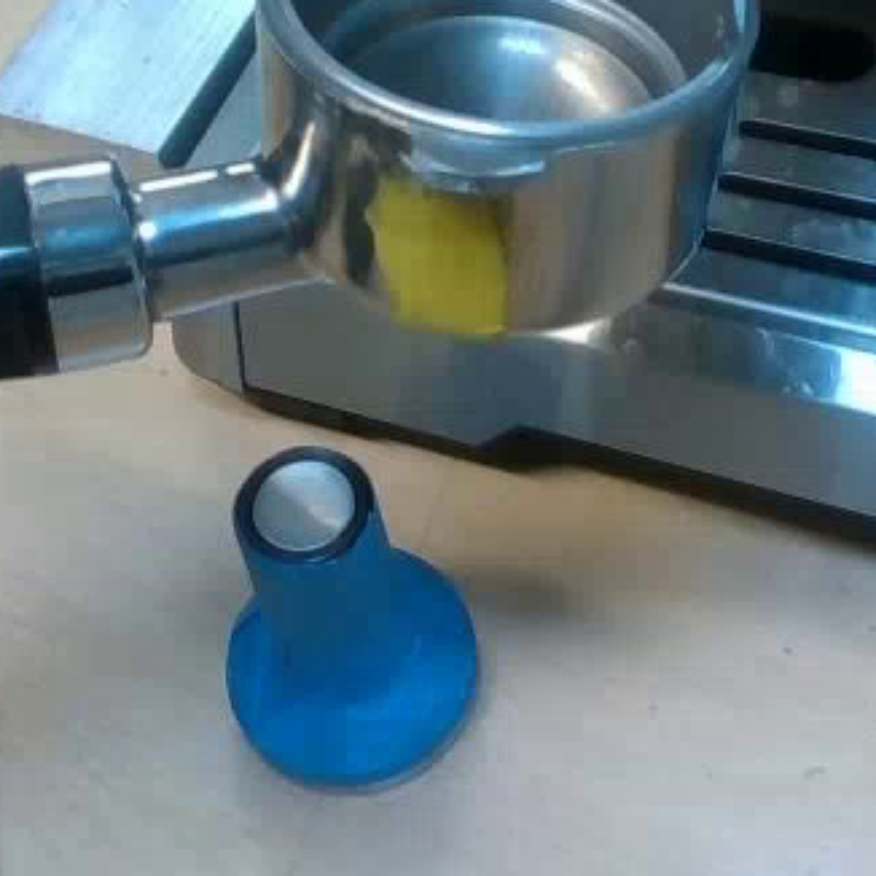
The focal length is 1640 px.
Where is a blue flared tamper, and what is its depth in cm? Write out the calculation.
Pixel: (337, 654)
Edges: (237, 618), (471, 618)
Apparent span = 471 - 237 = 234 px
True span ≈ 4.7 cm
Distance = focal length × true span / apparent span = 1640 × 4.7 / 234 = 32.9 cm
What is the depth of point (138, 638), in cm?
34.8
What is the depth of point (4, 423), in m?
0.387
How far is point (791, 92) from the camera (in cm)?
34.4
